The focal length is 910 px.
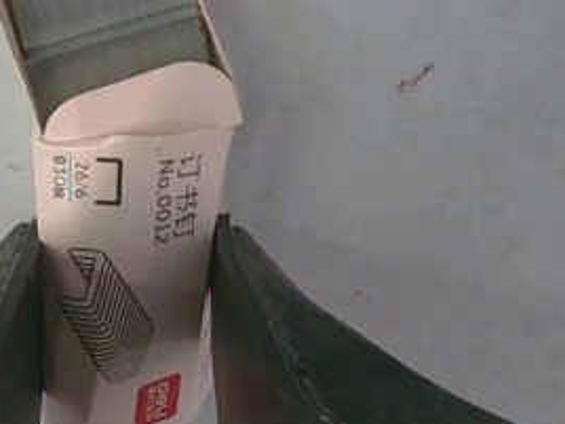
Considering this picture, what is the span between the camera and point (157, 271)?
5.31 inches

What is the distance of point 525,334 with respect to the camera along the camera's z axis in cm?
18.3

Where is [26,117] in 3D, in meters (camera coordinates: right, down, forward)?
(-0.041, -0.015, 0.139)

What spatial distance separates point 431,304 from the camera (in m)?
0.175

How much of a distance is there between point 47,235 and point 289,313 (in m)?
0.043

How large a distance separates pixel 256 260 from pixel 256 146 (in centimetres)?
3.3

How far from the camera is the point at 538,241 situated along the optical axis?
0.570 ft

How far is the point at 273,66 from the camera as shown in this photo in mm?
146

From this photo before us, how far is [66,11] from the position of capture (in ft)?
0.399

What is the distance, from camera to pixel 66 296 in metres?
0.133

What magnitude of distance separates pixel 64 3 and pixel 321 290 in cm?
7.2

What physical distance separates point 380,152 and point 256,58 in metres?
0.028

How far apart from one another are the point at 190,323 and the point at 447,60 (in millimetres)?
60

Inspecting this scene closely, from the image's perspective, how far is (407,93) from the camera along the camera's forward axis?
0.155 meters

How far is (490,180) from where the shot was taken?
0.166 meters

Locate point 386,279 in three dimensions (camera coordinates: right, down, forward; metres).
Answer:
(0.018, 0.012, 0.170)

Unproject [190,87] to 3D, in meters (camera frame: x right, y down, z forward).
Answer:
(-0.013, -0.018, 0.127)
